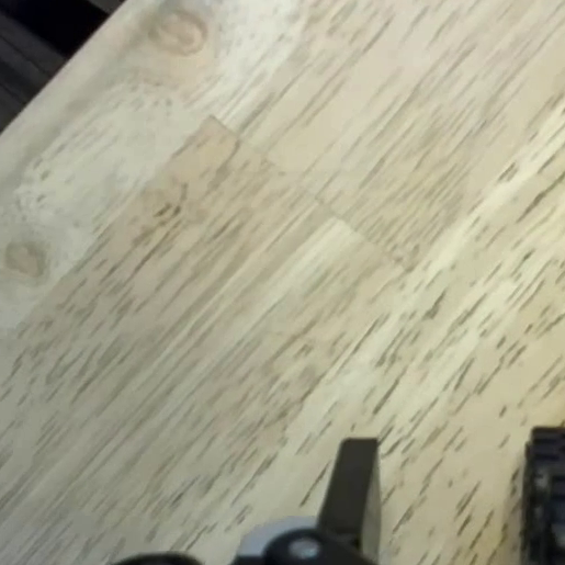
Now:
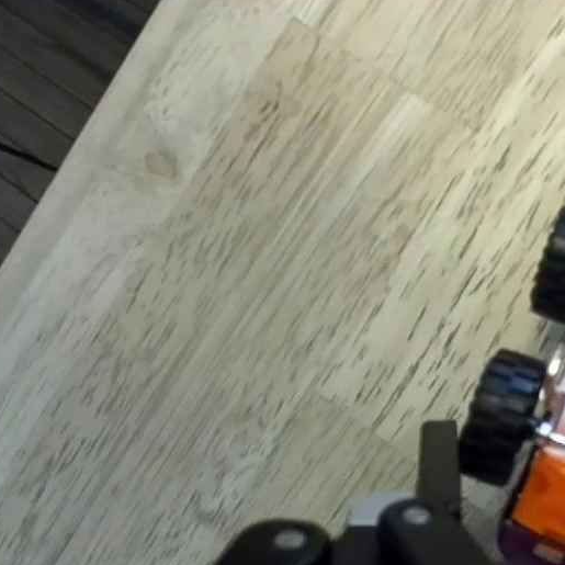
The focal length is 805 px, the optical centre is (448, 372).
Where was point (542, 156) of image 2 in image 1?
[481, 308]
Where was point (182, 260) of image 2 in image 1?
[31, 376]
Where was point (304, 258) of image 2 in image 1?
[186, 391]
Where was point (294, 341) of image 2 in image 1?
[159, 492]
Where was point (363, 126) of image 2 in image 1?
[278, 248]
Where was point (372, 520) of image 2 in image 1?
on the gripper
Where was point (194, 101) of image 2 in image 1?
[78, 191]
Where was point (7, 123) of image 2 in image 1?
out of view
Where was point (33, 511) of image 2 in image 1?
out of view
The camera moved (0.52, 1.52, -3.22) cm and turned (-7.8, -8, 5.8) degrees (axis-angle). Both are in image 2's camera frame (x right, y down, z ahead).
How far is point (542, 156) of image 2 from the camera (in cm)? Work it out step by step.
Match in image 1: (481, 308)
Lens distortion: small
With the camera's turn undone = (481, 308) rotated by (7.8, 8, -5.8) degrees = (584, 185)
Parallax in x = 584 - 542 = 42 px
Pixels from centre = 584 - 448 = 136 px
Depth = (focal length · move right - pixels from centre · move ahead) / parallax = (805 · 0.52 - 136 · (-3.22)) / 42 = (418.6 - (-437.92)) / 42 = 856.52 / 42 = 20.4 cm
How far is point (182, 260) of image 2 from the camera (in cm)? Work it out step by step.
Match in image 1: (31, 376)
Lens distortion: small
With the camera's turn undone = (31, 376) rotated by (7.8, 8, -5.8) degrees = (160, 303)
Parallax in y = 303 - 260 = 43 px
Pixels from centre = 303 - 372 = -69 px
Depth = (focal length · move down - pixels from centre · move ahead) / parallax = (805 · 1.52 - (-69) · (-3.22)) / 43 = (1223.6 - 222.18) / 43 = 1001.42 / 43 = 23.3 cm
